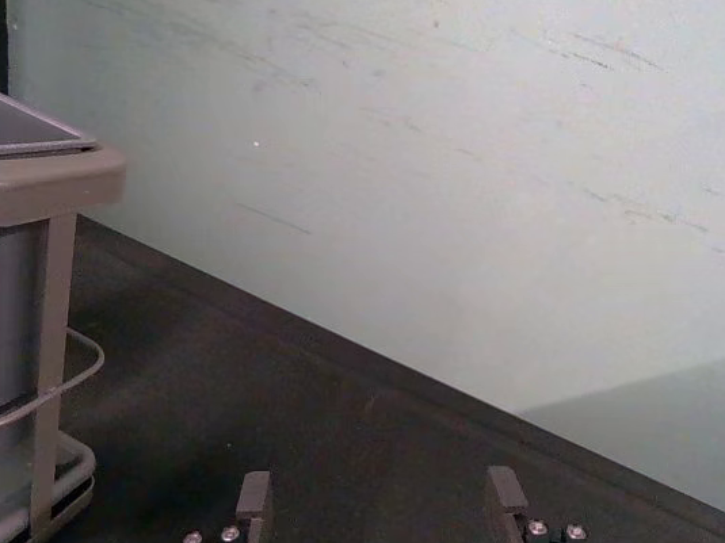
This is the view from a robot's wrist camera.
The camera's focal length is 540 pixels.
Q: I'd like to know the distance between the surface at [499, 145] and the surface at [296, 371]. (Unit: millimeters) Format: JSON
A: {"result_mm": 406}
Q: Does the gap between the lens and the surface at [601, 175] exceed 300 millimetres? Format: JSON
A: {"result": true}
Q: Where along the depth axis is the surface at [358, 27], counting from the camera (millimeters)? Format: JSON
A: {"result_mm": 642}
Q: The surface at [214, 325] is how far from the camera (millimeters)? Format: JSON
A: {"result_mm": 390}
